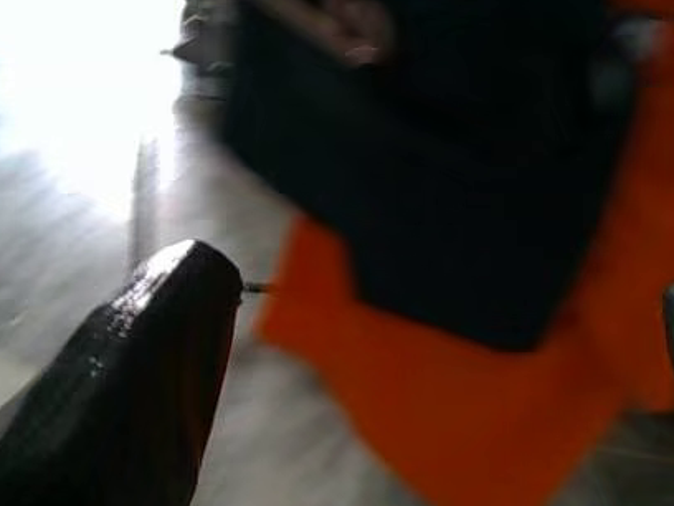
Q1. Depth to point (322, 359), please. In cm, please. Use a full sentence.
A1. Point (322, 359) appears at a camera distance of 83.0 centimetres.

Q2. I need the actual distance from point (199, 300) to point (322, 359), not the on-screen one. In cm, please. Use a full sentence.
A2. The actual distance between point (199, 300) and point (322, 359) is close to 75.4 centimetres.

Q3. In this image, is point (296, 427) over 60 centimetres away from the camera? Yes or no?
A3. yes

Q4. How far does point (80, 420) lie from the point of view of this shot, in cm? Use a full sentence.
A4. Point (80, 420) sits 6.3 centimetres from the camera.

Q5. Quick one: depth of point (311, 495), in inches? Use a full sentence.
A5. The range from the camera to point (311, 495) is 35.9 inches.

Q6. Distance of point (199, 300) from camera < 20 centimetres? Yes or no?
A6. yes

